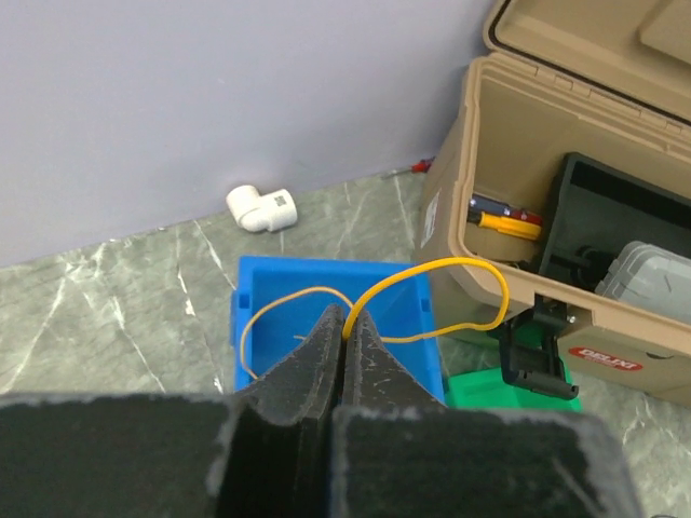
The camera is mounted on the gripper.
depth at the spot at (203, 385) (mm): 415
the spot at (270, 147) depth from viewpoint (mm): 449
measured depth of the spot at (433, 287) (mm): 394
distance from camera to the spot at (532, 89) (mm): 438
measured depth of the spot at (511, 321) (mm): 361
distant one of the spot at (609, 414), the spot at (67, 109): spot at (609, 414)
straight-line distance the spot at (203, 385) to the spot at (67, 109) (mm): 240
